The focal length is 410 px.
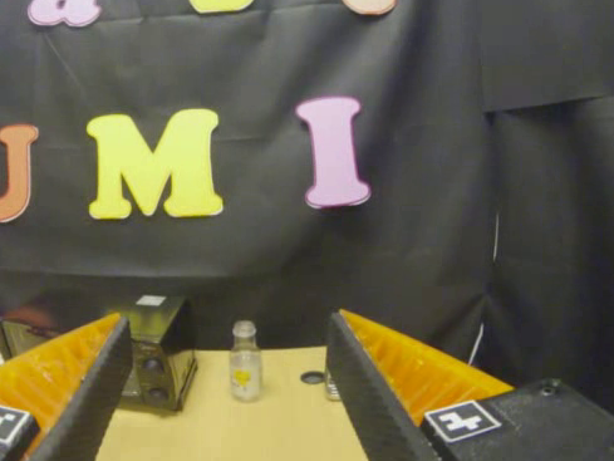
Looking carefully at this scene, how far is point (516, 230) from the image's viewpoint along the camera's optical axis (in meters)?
0.897

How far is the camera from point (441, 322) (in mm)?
1021

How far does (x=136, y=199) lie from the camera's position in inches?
35.60

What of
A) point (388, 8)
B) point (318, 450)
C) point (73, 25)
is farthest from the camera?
point (388, 8)

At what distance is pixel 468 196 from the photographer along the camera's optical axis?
991 millimetres

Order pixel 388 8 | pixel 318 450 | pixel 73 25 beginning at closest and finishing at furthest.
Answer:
pixel 318 450 → pixel 73 25 → pixel 388 8

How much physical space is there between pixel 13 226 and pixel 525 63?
4.348 ft

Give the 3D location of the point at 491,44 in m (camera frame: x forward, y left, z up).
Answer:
(0.897, -0.531, 0.526)

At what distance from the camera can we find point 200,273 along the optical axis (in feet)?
3.057

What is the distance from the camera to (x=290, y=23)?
3.050 ft

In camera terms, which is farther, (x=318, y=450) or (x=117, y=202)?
(x=117, y=202)

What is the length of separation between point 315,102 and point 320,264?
44.3 cm

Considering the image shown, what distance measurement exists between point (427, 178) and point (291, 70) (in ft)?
1.512

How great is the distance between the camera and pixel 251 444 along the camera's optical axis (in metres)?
0.570

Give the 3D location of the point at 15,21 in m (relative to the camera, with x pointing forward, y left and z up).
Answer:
(0.733, 0.778, 0.627)

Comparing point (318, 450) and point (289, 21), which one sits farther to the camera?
point (289, 21)

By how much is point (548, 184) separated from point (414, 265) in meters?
0.397

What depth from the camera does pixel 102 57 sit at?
85.4 centimetres

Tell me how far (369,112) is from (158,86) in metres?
0.542

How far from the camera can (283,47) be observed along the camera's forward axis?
93.1cm

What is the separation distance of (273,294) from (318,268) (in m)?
0.129

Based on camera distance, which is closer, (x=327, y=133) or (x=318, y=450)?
(x=318, y=450)

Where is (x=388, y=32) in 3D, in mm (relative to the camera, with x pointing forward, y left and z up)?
(950, -248, 587)
